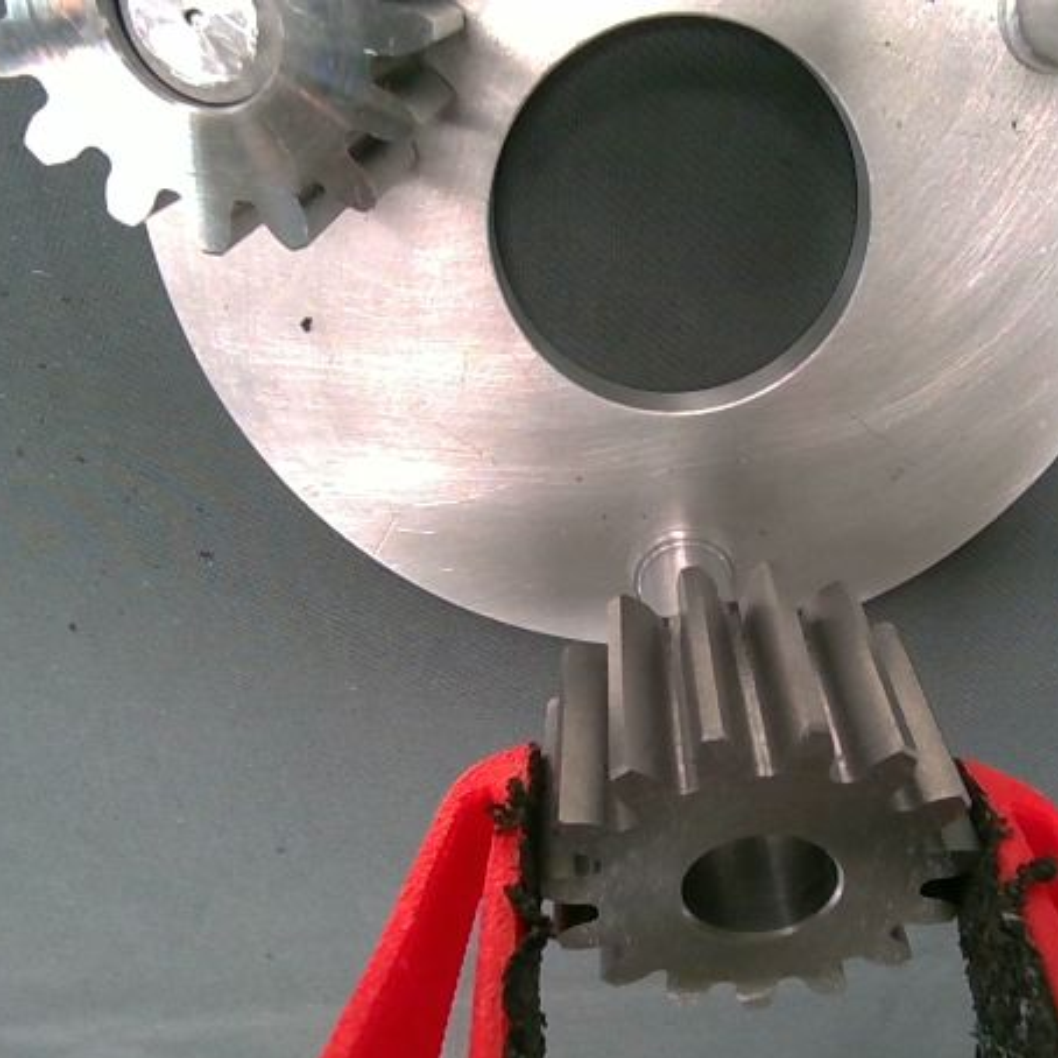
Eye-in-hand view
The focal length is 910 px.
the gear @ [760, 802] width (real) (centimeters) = 3.6
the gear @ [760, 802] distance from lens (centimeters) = 7.9
